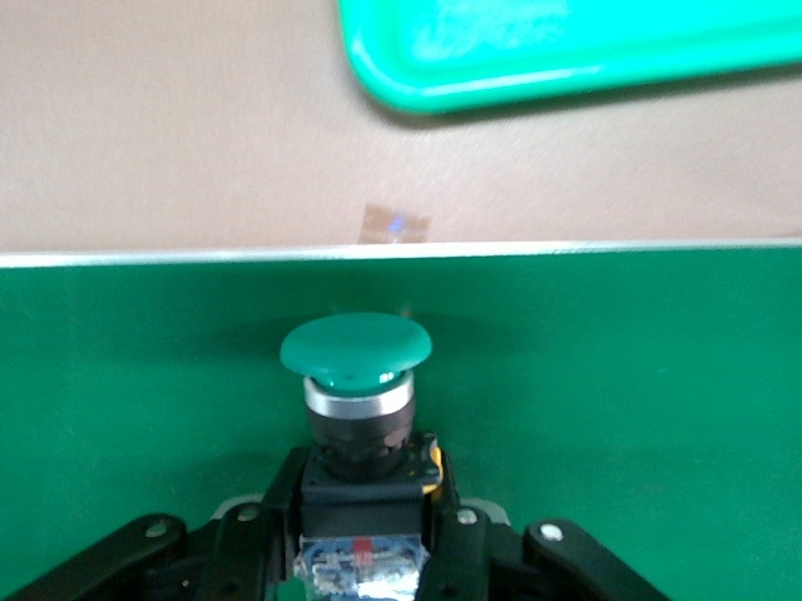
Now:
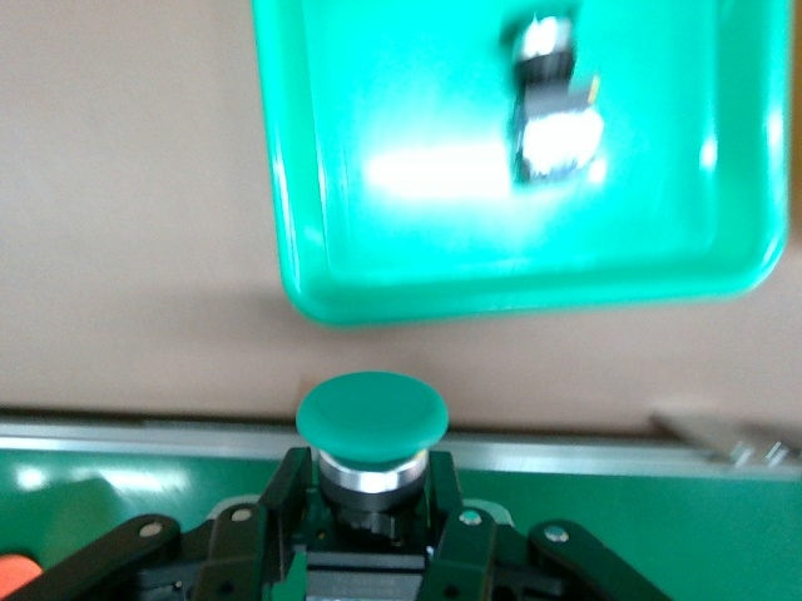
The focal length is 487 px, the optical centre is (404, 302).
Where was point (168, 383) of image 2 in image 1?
[189, 224]
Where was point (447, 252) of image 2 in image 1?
[557, 17]
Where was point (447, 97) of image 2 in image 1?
out of view
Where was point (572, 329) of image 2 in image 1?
[719, 119]
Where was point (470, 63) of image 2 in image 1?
out of view
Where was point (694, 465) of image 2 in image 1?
out of view
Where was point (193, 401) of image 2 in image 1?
[224, 245]
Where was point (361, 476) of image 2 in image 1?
moved
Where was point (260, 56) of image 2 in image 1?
out of view
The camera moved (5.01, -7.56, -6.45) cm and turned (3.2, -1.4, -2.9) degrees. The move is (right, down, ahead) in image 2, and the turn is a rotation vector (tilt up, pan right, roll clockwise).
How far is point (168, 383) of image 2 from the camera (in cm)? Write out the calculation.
Same point in image 1: (189, 224)
Lens distortion: small
With the camera's turn undone = (189, 224) rotated by (-3.2, 1.4, 2.9) degrees = (208, 242)
Parallax in y = 242 - 383 = -141 px
Pixels from centre = 242 - 302 = -60 px
Depth = (focal length * move down - pixels from centre * move ahead) / parallax = (487 * (-7.56) - (-60) * (-6.45)) / (-141) = (-3681.72 - 387) / (-141) = -4068.72 / (-141) = 28.9 cm
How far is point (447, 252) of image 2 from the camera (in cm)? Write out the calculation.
Same point in image 1: (557, 17)
Lens distortion: small
With the camera's turn undone = (557, 17) rotated by (-3.2, 1.4, 2.9) degrees = (579, 58)
Parallax in y = 58 - 252 = -194 px
Pixels from centre = 58 - 302 = -244 px
Depth = (focal length * move down - pixels from centre * move ahead) / parallax = (487 * (-7.56) - (-244) * (-6.45)) / (-194) = (-3681.72 - 1573.8) / (-194) = -5255.52 / (-194) = 27.1 cm
